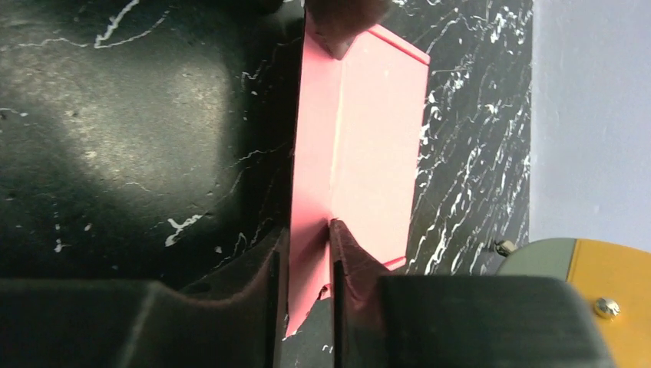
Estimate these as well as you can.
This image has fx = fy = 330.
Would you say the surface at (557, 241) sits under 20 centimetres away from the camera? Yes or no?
no
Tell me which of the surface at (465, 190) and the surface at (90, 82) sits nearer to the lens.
surface at (90, 82)
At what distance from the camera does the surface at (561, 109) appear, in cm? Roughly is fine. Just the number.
56
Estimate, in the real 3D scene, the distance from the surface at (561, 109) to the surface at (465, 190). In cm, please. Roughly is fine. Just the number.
35
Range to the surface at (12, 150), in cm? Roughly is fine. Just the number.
8
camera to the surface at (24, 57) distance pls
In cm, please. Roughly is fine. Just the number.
8
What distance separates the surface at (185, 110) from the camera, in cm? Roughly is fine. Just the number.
12
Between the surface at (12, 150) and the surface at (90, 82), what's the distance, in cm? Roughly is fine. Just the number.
3
